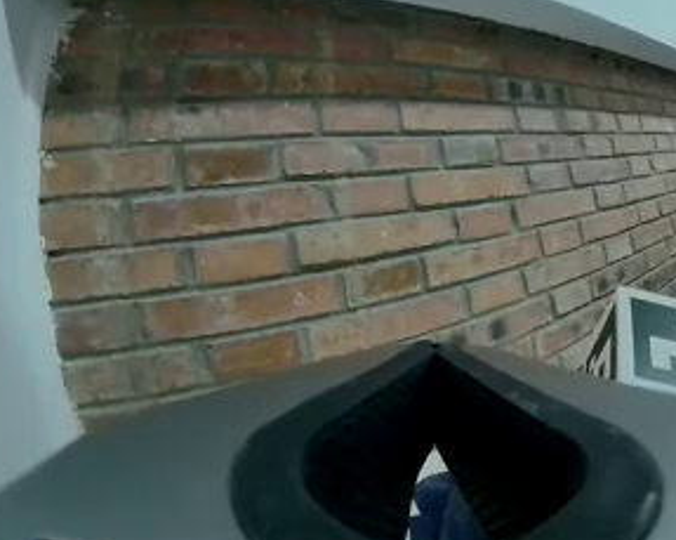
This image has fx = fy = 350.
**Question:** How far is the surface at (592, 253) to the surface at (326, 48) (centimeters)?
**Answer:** 62.6 centimeters

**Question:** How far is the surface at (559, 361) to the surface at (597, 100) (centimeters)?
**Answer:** 59.1 centimeters

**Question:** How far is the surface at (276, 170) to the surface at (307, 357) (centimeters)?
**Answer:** 23.7 centimeters

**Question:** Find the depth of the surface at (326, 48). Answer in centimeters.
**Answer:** 44.7 centimeters

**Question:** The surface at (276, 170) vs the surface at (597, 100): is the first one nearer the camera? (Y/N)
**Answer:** Y

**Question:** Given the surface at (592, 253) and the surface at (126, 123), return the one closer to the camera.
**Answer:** The surface at (126, 123)

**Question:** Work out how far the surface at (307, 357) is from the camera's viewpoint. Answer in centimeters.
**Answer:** 46.7 centimeters

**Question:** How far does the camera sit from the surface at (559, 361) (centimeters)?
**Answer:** 57.6 centimeters

